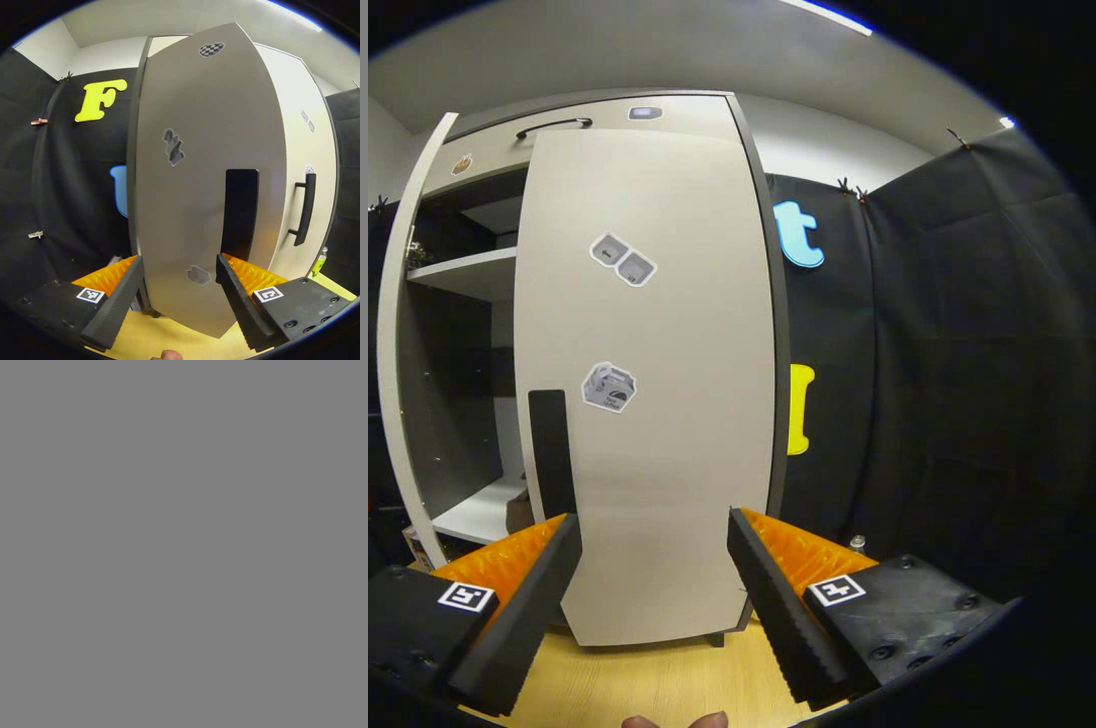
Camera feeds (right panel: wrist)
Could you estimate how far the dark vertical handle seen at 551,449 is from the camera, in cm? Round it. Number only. 25
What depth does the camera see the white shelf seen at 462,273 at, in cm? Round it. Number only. 32
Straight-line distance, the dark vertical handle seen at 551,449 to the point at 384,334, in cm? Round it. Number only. 29
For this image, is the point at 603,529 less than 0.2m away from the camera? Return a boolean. False
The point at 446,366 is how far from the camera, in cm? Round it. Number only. 38
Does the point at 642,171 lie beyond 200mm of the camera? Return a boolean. True
